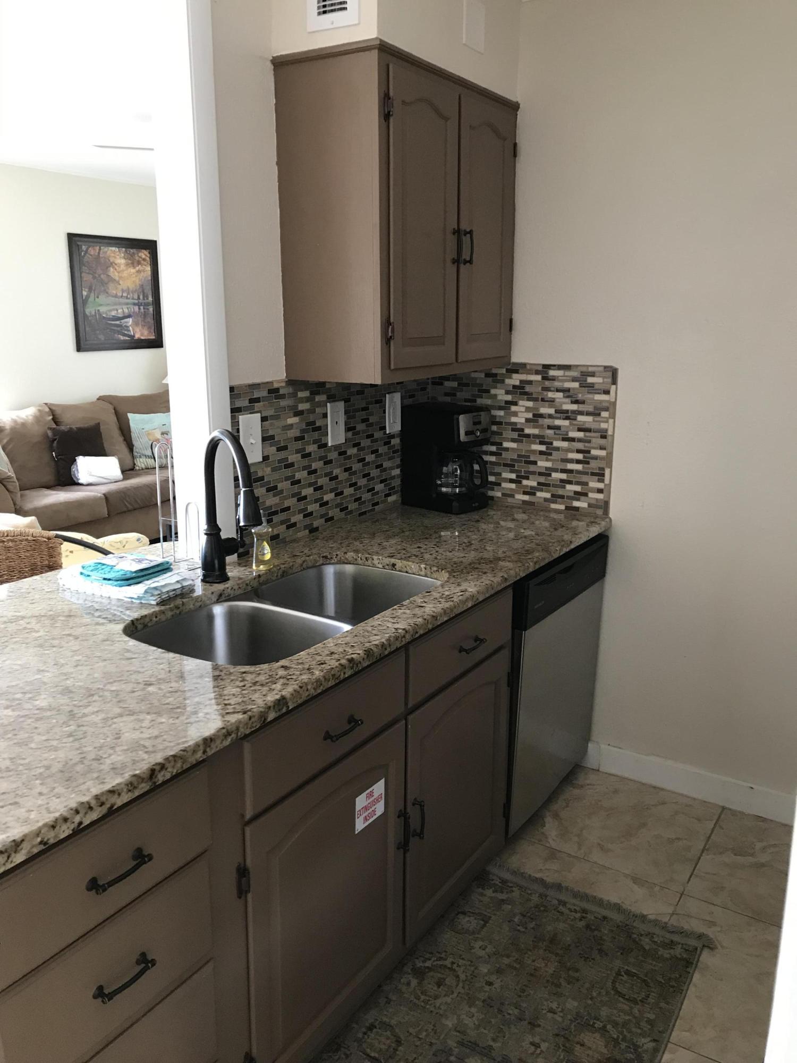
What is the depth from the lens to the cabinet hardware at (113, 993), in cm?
121.0
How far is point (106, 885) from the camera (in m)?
1.167
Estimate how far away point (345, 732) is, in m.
1.585
